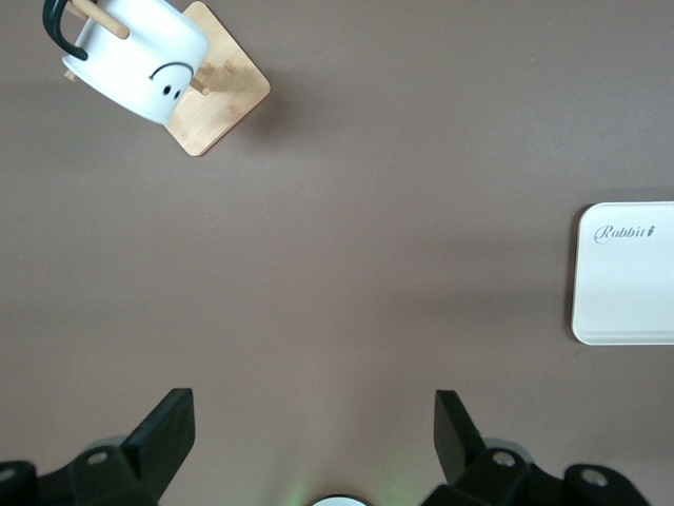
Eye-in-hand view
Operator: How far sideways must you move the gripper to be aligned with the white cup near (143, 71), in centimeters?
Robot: 14.8 centimeters left.
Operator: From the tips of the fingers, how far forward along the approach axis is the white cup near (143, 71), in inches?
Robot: 7.0 inches.
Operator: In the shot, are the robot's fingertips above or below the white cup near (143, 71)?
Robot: Below.
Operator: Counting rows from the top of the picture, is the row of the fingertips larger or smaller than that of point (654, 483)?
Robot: Smaller.
